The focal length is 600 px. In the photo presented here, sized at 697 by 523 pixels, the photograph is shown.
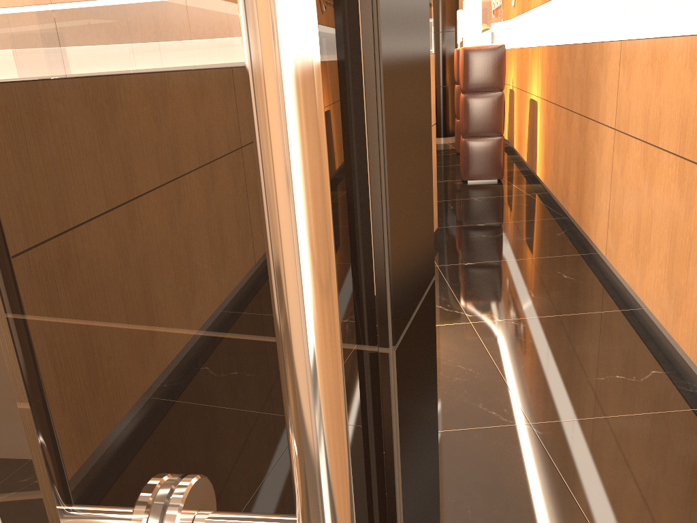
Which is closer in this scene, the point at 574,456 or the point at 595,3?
the point at 574,456

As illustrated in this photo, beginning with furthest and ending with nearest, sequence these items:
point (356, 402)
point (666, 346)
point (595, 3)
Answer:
point (595, 3)
point (666, 346)
point (356, 402)

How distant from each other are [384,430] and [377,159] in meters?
0.53

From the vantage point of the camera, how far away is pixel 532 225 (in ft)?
17.0

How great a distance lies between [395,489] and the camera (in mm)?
1208

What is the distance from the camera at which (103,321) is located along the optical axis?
21 centimetres

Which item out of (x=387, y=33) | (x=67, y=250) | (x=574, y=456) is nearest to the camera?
(x=67, y=250)

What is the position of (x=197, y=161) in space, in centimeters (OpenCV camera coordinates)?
(-7, -5, 29)

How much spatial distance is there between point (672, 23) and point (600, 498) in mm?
2149

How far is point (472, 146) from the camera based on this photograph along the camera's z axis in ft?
22.4

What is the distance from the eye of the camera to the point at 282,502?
0.43 metres

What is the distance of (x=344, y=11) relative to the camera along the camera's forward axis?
771 millimetres

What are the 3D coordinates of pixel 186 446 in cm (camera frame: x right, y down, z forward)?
(-7, 8, 27)

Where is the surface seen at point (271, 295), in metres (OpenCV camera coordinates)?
(-0.03, 0.01, 0.22)

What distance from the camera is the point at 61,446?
183mm

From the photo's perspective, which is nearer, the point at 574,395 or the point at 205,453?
the point at 205,453

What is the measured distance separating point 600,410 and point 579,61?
308cm

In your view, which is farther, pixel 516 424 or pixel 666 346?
pixel 666 346

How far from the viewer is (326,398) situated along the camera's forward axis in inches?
8.8

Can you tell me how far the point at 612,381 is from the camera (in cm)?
271

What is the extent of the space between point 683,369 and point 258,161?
10.0 ft

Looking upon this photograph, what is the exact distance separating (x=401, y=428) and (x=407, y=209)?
1.41ft

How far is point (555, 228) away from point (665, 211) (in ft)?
7.02
